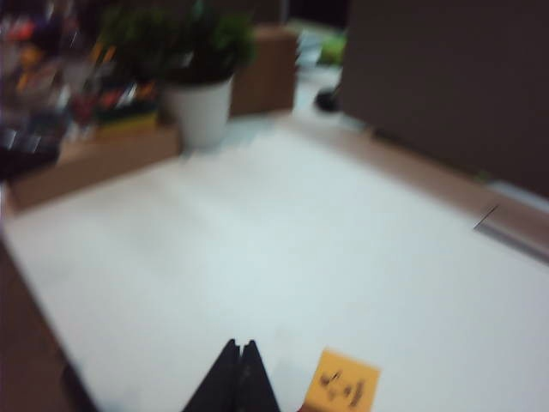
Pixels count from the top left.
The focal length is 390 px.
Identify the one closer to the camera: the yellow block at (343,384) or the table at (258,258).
It's the yellow block.
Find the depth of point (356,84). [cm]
Roughly 84 cm.
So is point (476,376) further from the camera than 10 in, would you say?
yep
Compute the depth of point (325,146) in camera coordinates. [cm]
The camera is 83 cm from point (325,146).
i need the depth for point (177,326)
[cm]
Roughly 46 cm from the viewpoint.
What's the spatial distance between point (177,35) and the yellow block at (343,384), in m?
They're about 0.63 m apart.
